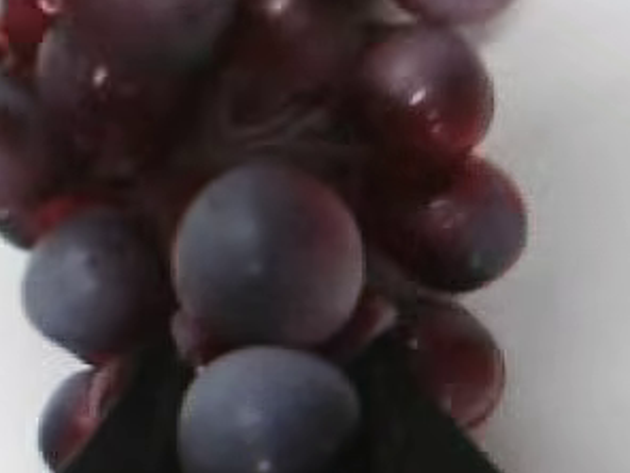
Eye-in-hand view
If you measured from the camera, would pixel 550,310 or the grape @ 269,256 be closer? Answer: Should be the grape @ 269,256.
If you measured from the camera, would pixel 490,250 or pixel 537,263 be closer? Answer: Should be pixel 490,250.
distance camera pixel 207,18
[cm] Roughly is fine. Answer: Roughly 11 cm.
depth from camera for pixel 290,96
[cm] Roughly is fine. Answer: Pixel 290,96 sits about 12 cm away.
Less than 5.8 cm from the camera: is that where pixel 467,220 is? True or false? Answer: false
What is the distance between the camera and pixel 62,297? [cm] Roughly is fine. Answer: I'd say 12 cm.
